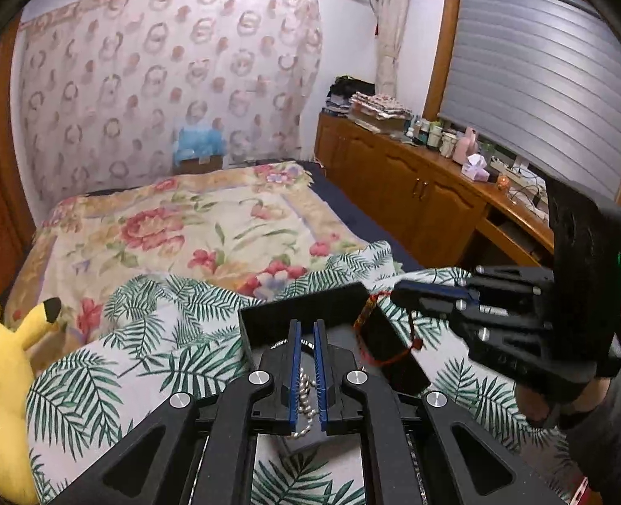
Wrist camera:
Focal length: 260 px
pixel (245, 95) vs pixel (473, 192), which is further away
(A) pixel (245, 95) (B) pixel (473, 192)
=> A
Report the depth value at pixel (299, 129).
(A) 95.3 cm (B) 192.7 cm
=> B
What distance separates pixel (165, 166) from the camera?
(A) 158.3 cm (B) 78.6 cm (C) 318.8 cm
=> A
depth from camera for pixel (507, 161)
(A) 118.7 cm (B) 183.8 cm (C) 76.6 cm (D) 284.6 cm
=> A
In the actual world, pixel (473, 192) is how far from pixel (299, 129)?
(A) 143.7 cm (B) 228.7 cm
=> A
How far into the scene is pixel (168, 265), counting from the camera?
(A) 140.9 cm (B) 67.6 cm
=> B
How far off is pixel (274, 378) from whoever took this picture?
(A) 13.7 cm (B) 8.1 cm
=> B
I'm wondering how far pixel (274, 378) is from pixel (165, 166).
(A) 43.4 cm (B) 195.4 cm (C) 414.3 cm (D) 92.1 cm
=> B
